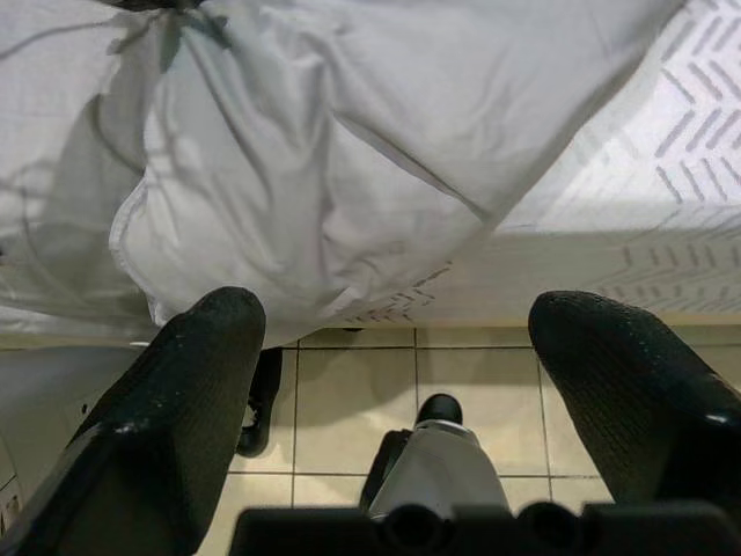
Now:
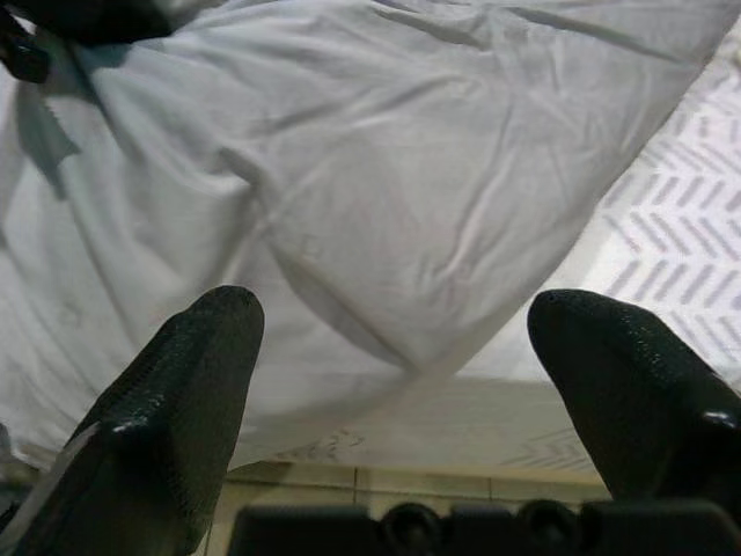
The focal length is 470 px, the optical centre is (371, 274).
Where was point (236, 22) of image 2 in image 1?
out of view
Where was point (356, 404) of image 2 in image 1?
[442, 261]
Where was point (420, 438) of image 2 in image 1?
[487, 289]
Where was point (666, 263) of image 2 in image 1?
[721, 111]
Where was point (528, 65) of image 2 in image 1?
out of view
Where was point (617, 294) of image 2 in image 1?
[671, 145]
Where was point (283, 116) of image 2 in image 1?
out of view
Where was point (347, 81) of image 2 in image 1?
out of view
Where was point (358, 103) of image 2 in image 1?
out of view
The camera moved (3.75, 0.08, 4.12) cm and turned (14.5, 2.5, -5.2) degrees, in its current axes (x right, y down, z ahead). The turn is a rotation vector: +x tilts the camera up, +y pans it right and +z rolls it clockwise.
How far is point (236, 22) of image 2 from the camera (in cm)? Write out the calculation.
In image 1: out of view, so can't triangulate
Depth ≈ 30.3 cm
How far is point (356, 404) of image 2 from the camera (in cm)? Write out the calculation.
In image 1: (442, 261)
Lens distortion: small
Corrected for the turn = (442, 261) rotated by (-14.5, -2.5, 5.2) degrees = (418, 387)
Parallax in x = 418 - 356 = 62 px
Pixels from centre = 418 - 371 = 47 px
Depth = (focal length × move right - pixels from centre × move ahead) / parallax = (470 × 3.75 - 47 × 4.12) / 62 = (1762.5 - 193.64) / 62 = 1568.86 / 62 = 25.3 cm
